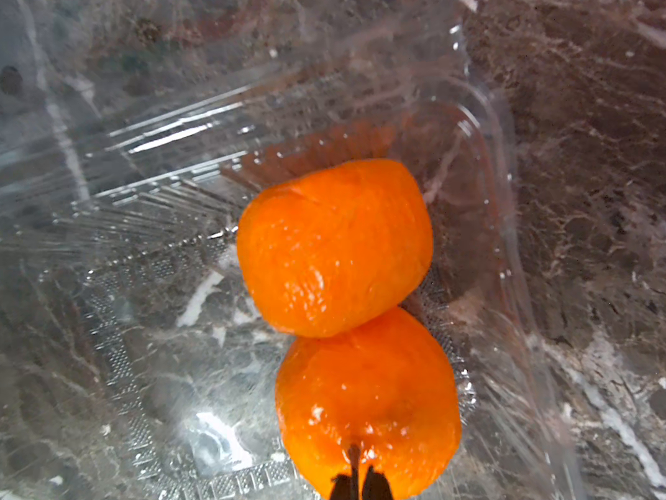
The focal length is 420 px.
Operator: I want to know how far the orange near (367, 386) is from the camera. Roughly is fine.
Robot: Around 0.11 meters.
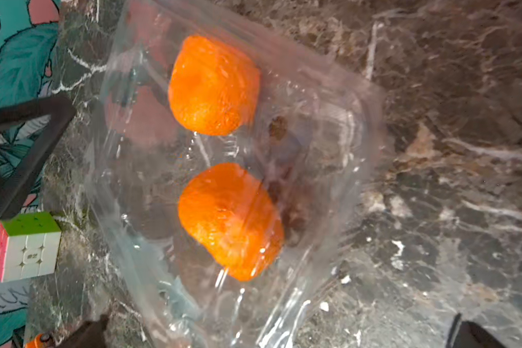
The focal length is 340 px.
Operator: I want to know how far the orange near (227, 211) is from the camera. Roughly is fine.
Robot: Around 0.18 meters.
